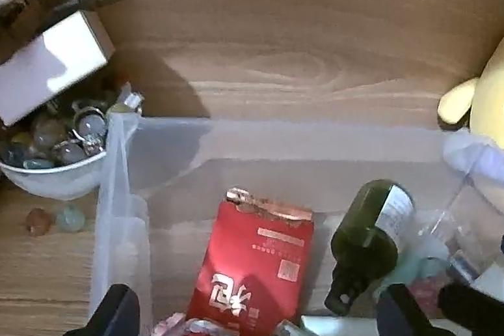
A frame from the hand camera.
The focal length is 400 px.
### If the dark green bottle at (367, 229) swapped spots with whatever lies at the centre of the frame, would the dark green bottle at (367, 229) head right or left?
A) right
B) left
B

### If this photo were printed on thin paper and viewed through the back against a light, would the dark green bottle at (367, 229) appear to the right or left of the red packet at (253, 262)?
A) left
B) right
A

